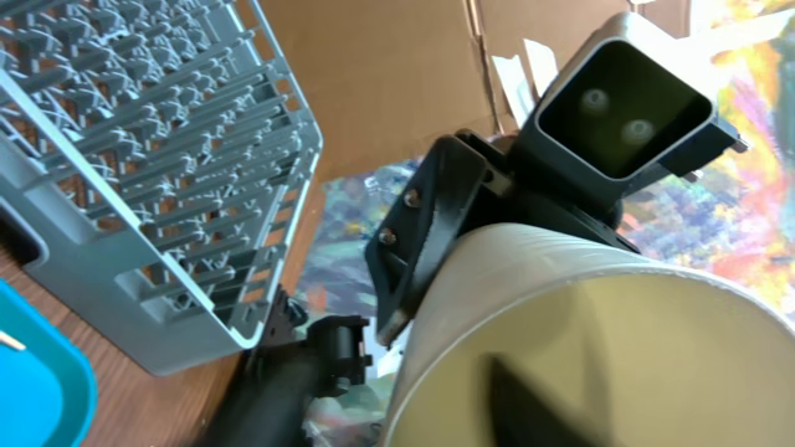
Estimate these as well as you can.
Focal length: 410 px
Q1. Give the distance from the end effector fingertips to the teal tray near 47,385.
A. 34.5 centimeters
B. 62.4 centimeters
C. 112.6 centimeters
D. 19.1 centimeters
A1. A

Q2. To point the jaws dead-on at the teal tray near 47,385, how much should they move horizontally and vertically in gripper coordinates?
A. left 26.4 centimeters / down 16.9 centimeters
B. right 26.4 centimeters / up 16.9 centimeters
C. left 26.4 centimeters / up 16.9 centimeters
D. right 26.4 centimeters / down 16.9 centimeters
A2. A

